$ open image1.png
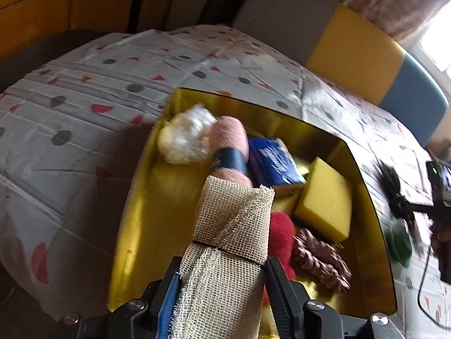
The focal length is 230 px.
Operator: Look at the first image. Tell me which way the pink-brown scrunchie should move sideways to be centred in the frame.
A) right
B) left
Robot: B
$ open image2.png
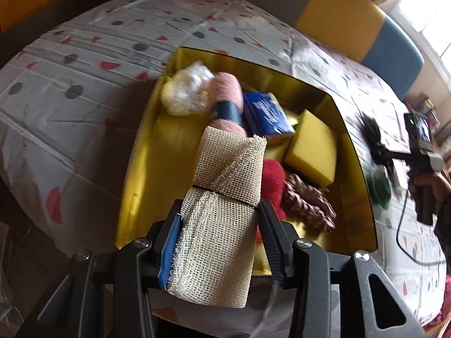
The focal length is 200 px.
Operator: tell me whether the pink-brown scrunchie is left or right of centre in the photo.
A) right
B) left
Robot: A
